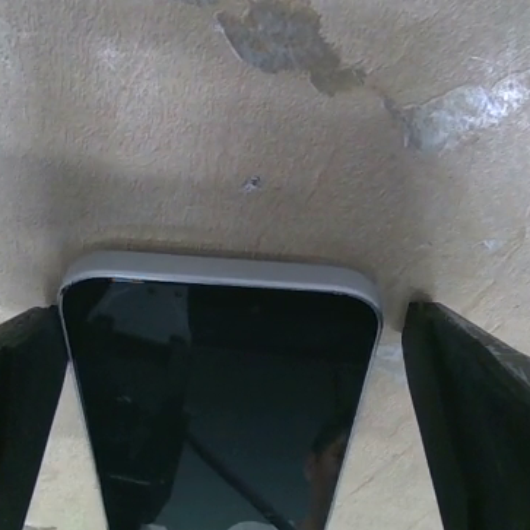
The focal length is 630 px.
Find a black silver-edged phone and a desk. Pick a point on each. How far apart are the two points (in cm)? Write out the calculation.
Black silver-edged phone: pixel (219, 415), depth ≈ 15.9 cm
Desk: pixel (82, 45), depth ≈ 11.1 cm
Offset across the image ≈ 8.4 cm
Depth offset = 15.9 - 11.1 = 4.8 cm
Distance = √(offset across the image² + depth offset²) = √(8.4² + 4.8²) = 9.7 cm
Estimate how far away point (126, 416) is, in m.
0.161
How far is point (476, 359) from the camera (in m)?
0.112
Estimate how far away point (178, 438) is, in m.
0.165
